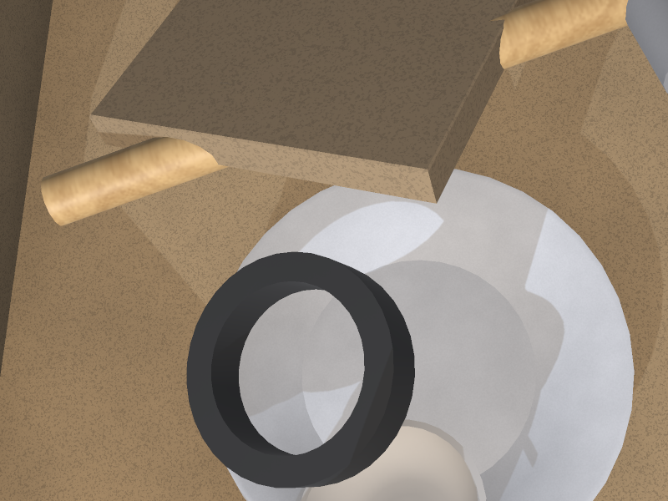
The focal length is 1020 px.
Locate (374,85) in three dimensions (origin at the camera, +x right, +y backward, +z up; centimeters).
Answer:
(1.8, -44.7, 7.3)

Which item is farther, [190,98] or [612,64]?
[612,64]

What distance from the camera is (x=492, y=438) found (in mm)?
476

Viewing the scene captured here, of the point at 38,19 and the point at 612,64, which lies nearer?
the point at 612,64

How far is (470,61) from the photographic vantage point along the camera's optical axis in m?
0.441

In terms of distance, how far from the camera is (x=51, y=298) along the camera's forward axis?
1.769 ft

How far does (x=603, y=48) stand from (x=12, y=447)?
36.9cm

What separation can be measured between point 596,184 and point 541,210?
4.5 centimetres

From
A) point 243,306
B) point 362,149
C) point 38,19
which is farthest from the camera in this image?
point 38,19

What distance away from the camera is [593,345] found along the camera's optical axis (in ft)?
1.539

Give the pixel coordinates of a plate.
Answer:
(474, 329)

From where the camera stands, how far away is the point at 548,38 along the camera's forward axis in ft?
1.480

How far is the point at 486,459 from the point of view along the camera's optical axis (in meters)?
0.473

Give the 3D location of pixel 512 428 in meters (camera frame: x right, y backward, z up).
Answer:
(0.083, -0.476, -0.083)

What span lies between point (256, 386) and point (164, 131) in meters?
0.129

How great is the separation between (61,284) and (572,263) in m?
0.265

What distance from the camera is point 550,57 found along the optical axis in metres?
0.535

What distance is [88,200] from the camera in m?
0.473
